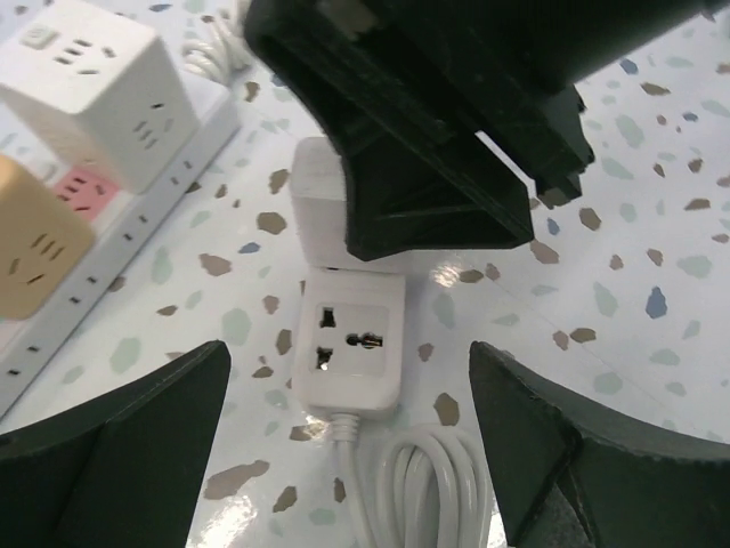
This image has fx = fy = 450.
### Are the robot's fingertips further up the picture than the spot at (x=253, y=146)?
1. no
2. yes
1

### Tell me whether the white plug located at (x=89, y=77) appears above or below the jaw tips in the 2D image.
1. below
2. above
2

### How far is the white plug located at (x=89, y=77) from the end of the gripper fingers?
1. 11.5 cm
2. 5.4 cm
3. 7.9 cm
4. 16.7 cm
4

